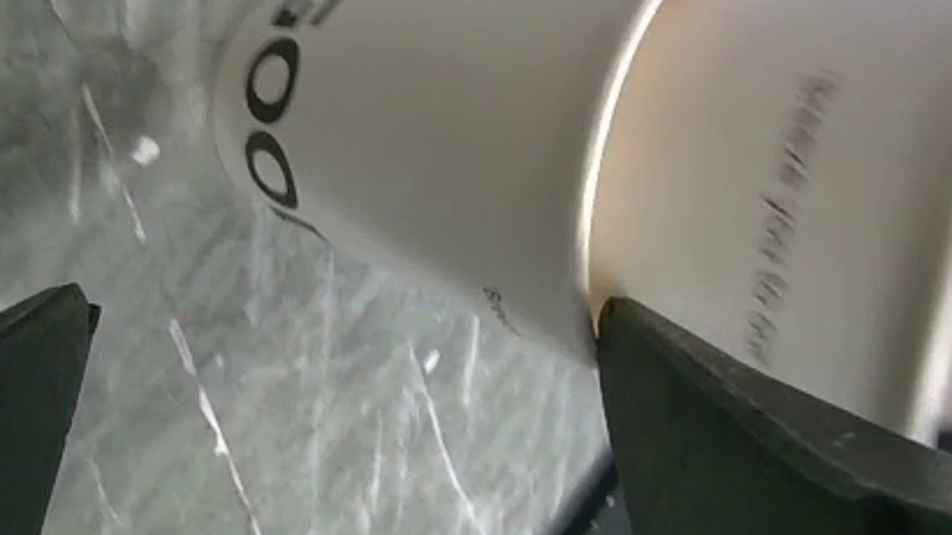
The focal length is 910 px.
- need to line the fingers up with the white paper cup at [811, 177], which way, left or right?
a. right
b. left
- a
